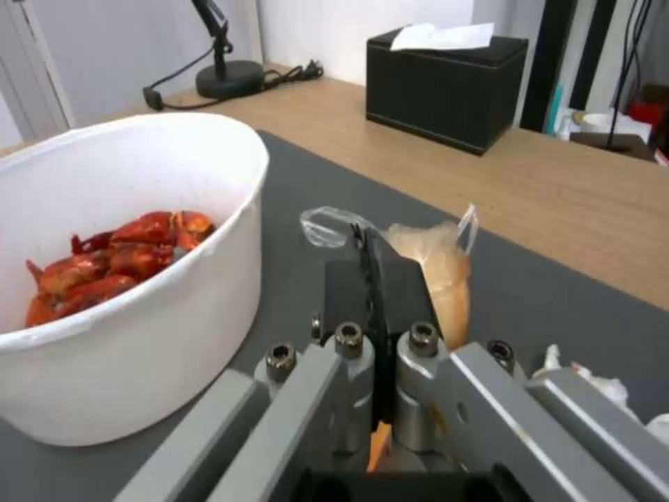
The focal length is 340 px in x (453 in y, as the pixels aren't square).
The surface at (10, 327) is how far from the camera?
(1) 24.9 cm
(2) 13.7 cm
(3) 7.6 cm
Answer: (1) 24.9 cm
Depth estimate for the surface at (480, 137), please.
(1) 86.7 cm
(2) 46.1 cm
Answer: (2) 46.1 cm
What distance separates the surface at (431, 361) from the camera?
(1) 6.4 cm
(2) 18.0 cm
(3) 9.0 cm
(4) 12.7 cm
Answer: (3) 9.0 cm
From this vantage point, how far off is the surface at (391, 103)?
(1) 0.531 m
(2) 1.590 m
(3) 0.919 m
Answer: (1) 0.531 m
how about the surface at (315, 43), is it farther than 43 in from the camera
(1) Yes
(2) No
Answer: (2) No
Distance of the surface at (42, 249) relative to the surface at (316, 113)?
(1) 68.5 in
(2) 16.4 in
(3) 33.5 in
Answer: (2) 16.4 in
